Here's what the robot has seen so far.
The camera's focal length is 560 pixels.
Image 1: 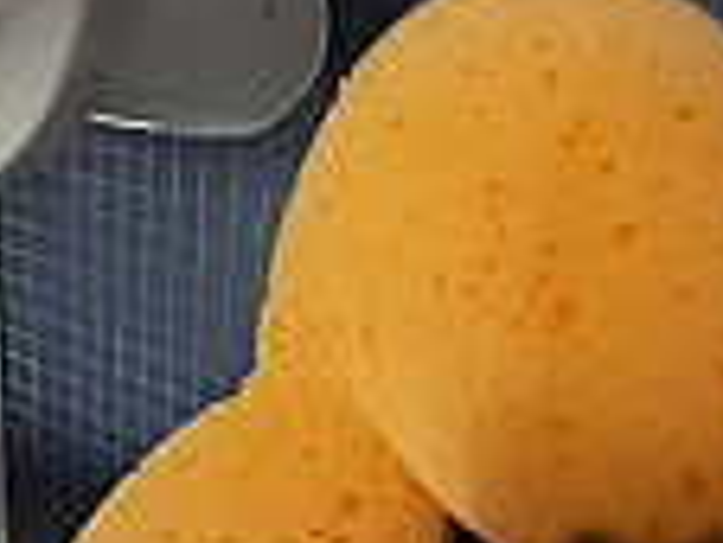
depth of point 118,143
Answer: 0.854 m
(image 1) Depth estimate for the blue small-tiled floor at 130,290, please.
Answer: 0.914 m
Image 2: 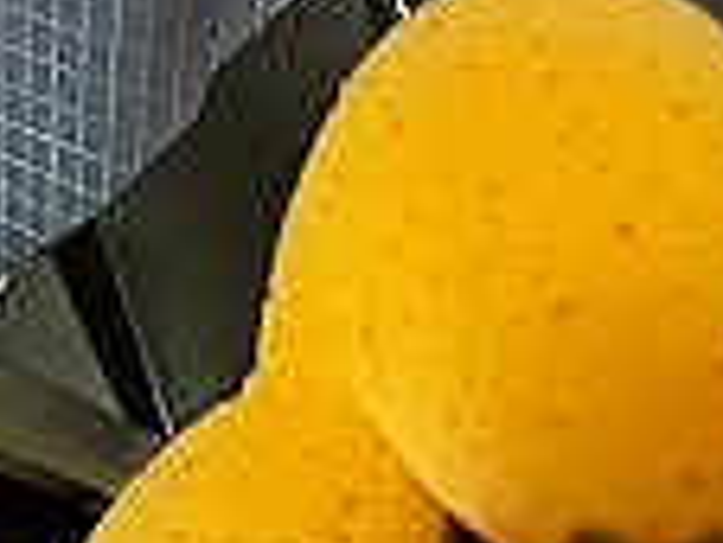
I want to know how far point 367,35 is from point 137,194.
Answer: 0.252 m
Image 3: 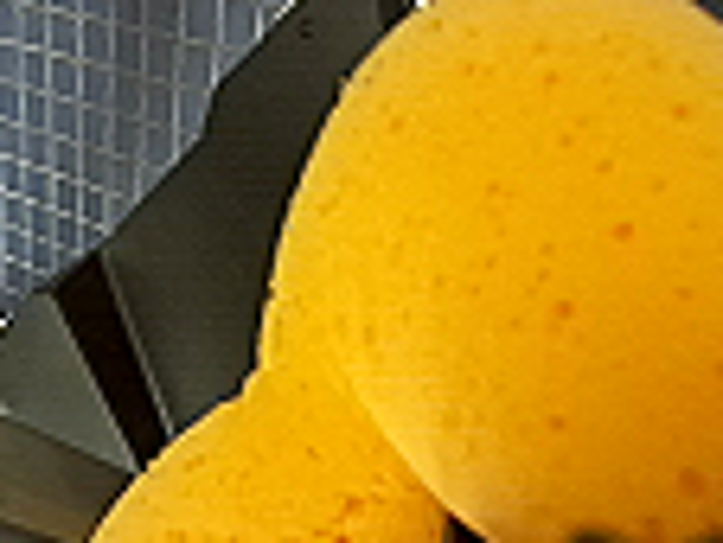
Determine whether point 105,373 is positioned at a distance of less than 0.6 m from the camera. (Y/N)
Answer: Y
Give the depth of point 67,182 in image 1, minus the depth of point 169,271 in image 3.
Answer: 0.526 m
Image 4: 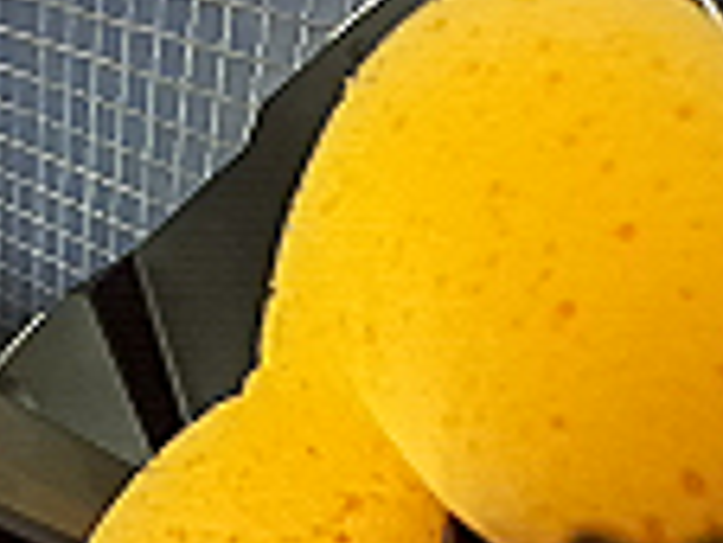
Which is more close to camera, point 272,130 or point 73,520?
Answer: point 73,520
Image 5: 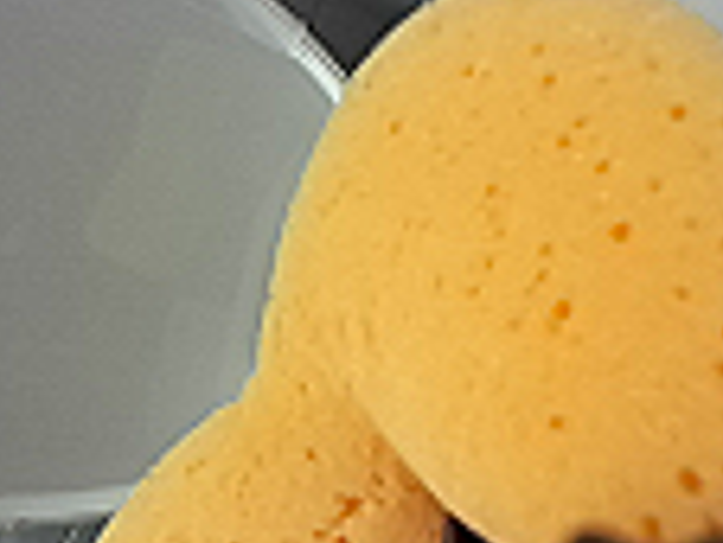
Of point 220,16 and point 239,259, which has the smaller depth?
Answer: point 220,16
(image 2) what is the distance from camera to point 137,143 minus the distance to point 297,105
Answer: 0.441 m
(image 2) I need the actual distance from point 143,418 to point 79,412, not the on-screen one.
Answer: 0.170 m
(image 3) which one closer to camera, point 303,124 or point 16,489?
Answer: point 16,489
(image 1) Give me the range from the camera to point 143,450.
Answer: 0.978 m
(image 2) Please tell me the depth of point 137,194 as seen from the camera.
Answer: 0.447 m
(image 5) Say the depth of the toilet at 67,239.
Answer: 0.352 m
